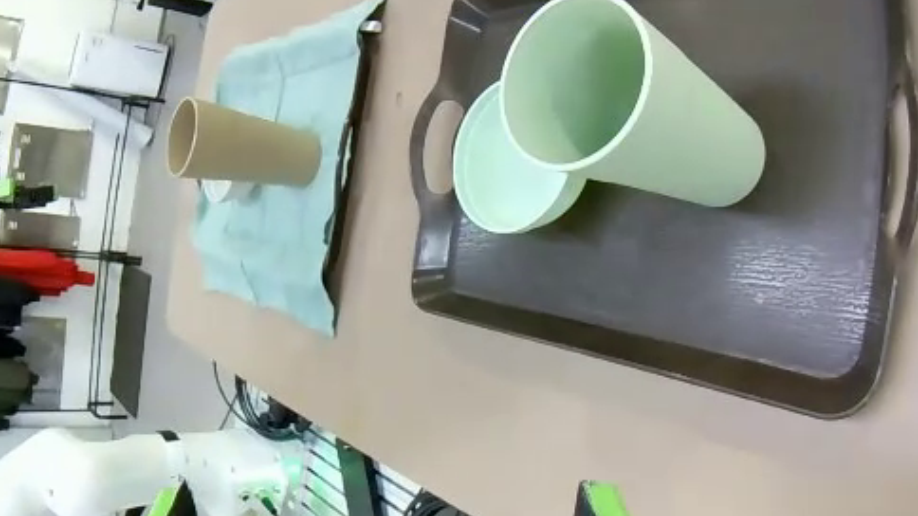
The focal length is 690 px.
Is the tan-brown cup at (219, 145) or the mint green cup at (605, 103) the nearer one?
mint green cup
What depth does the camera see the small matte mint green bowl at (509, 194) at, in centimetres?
48.0
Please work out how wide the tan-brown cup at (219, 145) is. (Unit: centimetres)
6.7
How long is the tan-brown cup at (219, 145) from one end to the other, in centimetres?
16.7
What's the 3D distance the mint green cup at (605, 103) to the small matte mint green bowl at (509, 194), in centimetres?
12.9
